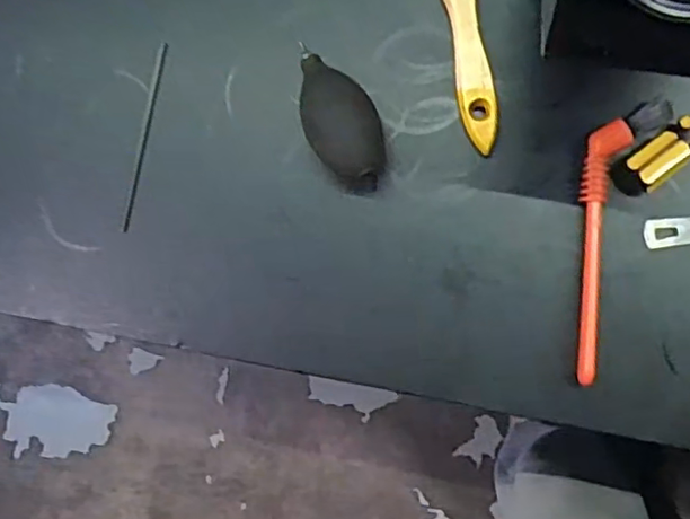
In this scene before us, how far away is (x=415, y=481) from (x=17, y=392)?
0.895 m

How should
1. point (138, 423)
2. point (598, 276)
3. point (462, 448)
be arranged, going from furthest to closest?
point (138, 423), point (462, 448), point (598, 276)

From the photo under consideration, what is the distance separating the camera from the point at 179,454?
4.700 ft

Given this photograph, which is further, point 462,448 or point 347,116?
point 462,448

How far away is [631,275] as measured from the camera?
1.267ft

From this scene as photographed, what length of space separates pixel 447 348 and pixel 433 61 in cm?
16.7

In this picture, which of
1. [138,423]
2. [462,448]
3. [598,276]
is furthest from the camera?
[138,423]

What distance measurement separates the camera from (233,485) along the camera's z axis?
1.393 meters

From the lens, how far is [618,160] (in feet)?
1.238

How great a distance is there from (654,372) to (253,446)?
1.126 m

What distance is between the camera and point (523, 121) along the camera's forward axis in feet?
1.282

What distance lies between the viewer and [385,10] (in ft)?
1.360

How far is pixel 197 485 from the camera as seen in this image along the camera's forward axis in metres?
1.378

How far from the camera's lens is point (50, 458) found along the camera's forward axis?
148.7cm

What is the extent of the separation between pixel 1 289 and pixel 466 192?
0.301 m

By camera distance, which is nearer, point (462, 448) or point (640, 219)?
point (640, 219)

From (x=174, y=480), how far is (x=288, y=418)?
0.278 metres

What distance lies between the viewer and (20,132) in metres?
0.409

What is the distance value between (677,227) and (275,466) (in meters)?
1.138

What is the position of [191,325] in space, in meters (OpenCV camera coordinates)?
(-0.096, 0.041, 0.426)

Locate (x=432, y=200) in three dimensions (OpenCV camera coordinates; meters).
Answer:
(0.051, -0.035, 0.400)

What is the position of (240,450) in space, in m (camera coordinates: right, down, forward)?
(-0.214, 0.392, 1.397)
